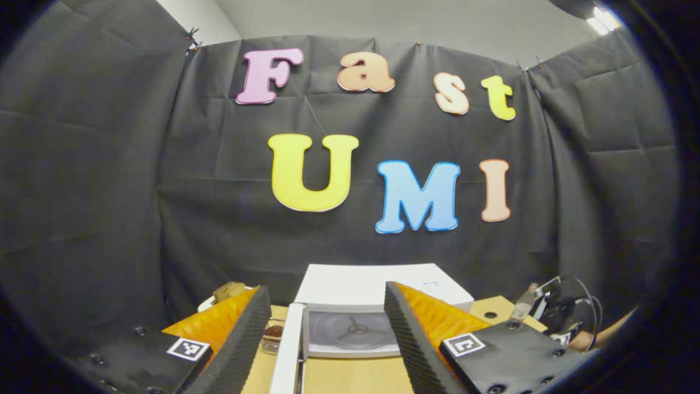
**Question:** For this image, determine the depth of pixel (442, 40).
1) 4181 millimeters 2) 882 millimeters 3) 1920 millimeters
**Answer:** 3

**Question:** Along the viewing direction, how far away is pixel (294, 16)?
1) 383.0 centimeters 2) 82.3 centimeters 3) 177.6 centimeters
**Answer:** 3

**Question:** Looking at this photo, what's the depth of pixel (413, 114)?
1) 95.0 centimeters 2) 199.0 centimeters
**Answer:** 1

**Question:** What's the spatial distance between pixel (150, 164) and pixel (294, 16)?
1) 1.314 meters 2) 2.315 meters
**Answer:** 2

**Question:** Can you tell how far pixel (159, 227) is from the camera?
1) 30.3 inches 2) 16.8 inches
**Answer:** 1

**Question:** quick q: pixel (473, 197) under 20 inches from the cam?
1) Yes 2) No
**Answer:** 2

